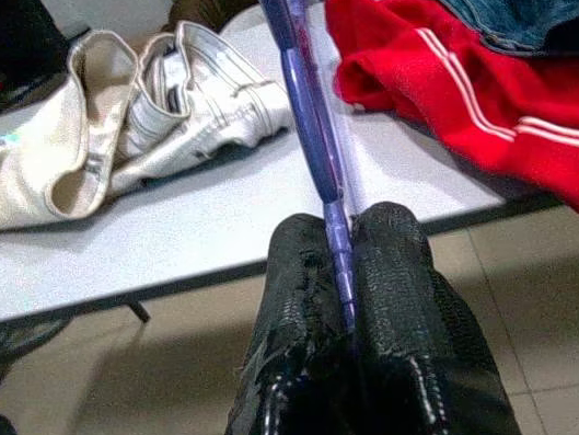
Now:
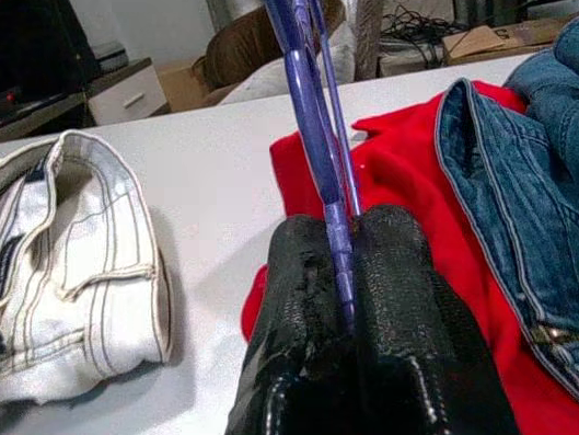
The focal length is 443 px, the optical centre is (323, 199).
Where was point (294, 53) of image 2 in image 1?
moved
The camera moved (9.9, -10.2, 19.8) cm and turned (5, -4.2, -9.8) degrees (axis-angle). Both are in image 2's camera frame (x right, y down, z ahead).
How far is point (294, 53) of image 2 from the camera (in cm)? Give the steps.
In image 1: it moved, so can't triangulate
Estimated depth ≈ 8.1 cm
